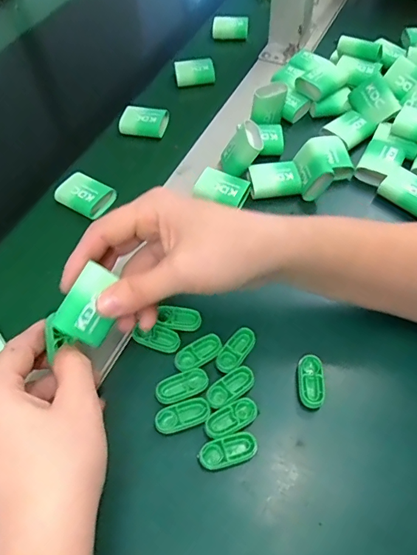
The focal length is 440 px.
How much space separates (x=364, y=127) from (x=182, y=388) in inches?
11.65

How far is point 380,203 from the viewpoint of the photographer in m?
0.39

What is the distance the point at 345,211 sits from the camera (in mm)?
396

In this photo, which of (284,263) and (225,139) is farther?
(225,139)

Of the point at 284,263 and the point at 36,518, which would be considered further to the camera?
the point at 284,263

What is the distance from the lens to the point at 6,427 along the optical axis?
195mm

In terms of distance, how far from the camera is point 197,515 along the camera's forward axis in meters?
0.27

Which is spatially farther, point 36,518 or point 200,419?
point 200,419

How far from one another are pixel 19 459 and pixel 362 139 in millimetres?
378

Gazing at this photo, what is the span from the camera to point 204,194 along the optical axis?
37.0 cm

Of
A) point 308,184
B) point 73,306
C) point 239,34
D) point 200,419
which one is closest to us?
point 73,306

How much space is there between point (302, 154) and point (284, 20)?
20.7 centimetres

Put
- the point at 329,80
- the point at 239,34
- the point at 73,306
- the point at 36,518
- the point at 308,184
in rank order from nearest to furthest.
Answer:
the point at 36,518
the point at 73,306
the point at 308,184
the point at 329,80
the point at 239,34

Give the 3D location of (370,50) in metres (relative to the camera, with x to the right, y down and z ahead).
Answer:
(0.160, -0.225, 0.439)

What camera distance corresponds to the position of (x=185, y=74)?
48.5 centimetres

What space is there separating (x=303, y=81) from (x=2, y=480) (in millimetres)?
411

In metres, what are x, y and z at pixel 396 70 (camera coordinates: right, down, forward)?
(0.185, -0.204, 0.438)

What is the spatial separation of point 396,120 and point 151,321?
303 millimetres

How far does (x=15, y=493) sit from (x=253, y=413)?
5.59 inches

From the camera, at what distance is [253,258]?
0.24 meters

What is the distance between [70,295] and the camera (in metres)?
0.25

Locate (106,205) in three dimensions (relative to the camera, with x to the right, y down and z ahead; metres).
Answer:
(-0.090, -0.064, 0.393)

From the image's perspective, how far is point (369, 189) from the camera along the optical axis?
39.6 centimetres
